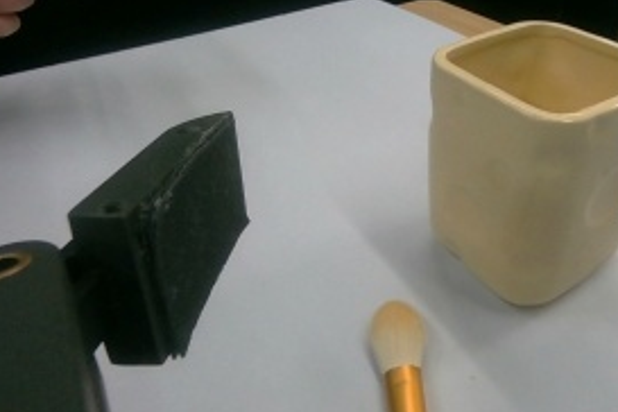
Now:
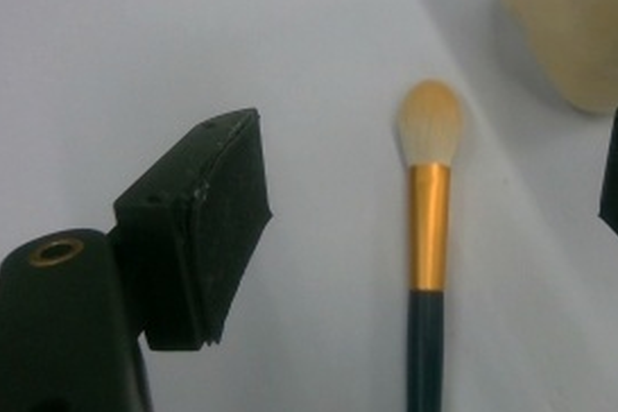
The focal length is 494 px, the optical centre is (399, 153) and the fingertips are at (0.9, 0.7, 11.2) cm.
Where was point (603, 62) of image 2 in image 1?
[518, 253]
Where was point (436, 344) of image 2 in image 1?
out of view
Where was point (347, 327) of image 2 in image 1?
out of view
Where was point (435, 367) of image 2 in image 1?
out of view
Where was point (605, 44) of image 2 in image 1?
[513, 237]
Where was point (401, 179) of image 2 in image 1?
[378, 388]
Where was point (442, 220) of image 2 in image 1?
out of view
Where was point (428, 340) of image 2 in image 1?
out of view
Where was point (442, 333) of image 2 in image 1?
out of view
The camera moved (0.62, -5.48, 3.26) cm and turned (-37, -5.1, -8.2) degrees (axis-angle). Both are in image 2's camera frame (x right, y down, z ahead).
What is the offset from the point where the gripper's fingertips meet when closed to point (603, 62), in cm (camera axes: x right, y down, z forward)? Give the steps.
In image 1: (518, 253)
Lens distortion: small
Corrected for the turn = (518, 253) rotated by (37, 5.1, 8.2) degrees = (586, -61)
Shift in y = -61 - 62 = -123 px
Pixels from centre = -61 - 153 = -214 px
Depth = (focal length × move down - pixels from centre × move ahead) / shift = (494 × (-5.48) - (-214) × 3.26) / (-123) = (-2707.12 - (-697.64)) / (-123) = -2009.48 / (-123) = 16.3 cm
Right of the camera = (x - centre x) × depth / focal length = (603 - 399) × 16.3 / 494 = 6.7 cm
Down from the camera = (y - centre y) × depth / focal length = (62 - 153) × 16.3 / 494 = -3.0 cm
Offset = (right, down, depth) - fingertips = (6.7, -3.0, 16.3) - (0.9, 0.7, 11.2) = (5.8, -3.7, 5.1) cm
Would the fingertips close on that exact spot? no
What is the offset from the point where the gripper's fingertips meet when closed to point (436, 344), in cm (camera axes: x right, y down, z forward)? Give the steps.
In image 1: out of view, so can't triangulate
Depth by eye ≈ 16.5 cm
Right of the camera = (x - centre x) × depth / focal length = (436 - 399) × 16.5 / 494 = 1.2 cm
Down from the camera = (y - centre y) × depth / focal length = (344 - 153) × 16.5 / 494 = 6.4 cm
Offset = (right, down, depth) - fingertips = (1.2, 6.4, 16.5) - (0.9, 0.7, 11.2) = (0.3, 5.7, 5.3) cm
Would the fingertips close on that exact spot? no
